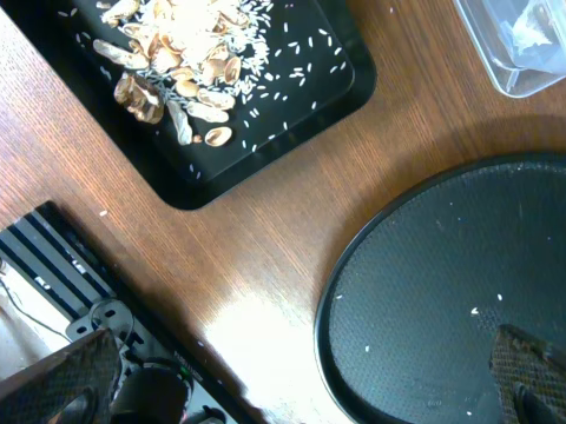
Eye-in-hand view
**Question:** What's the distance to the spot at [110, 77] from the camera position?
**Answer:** about 30.7 centimeters

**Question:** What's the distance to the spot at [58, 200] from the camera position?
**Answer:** about 35.2 centimeters

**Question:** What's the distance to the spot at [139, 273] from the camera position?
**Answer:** about 37.6 centimeters

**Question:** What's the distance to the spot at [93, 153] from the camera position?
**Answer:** about 33.4 centimeters

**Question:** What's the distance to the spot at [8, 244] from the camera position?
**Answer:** about 34.7 centimeters

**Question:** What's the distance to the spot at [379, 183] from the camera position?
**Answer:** about 33.3 centimeters

